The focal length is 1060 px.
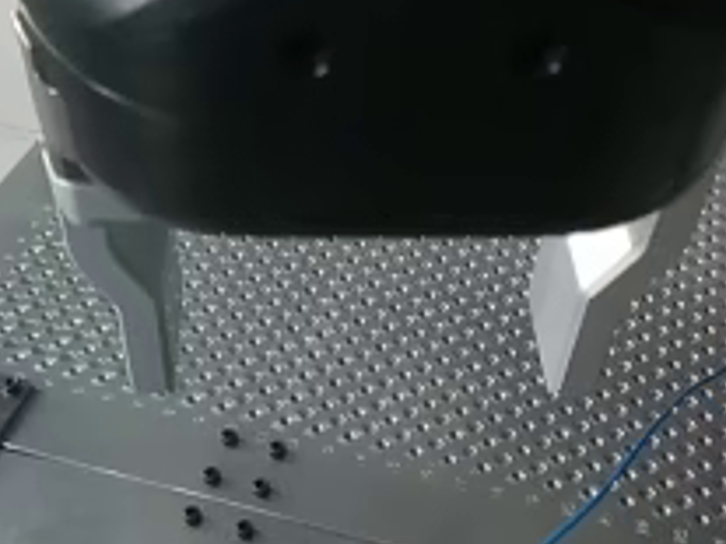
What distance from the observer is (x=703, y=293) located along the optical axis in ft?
2.46

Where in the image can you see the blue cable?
[661,419]

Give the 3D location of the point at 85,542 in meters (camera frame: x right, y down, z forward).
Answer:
(-0.149, 0.146, 0.559)

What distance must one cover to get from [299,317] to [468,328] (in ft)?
0.36

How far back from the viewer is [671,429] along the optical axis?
0.65 meters

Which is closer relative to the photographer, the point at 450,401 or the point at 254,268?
the point at 450,401

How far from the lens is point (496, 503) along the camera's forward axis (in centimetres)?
59.9

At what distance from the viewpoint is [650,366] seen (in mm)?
689

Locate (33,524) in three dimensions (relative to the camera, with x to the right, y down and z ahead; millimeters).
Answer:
(-180, 138, 566)

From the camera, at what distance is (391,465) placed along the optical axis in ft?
2.02

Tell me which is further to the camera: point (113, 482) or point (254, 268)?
point (254, 268)

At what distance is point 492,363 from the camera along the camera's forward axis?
0.69 m

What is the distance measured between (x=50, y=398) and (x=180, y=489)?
0.11 m

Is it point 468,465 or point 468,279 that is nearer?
point 468,465

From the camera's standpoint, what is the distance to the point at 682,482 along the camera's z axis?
0.62 meters

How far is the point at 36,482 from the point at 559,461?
11.85 inches

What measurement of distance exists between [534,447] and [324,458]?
124 millimetres

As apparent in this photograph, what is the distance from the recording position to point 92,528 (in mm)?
566
